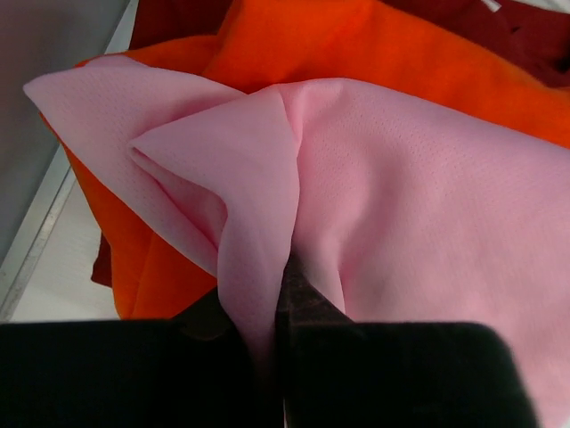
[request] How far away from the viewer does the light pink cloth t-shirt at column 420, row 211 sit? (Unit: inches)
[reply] 5.1 in
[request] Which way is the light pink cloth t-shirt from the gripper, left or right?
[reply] Right
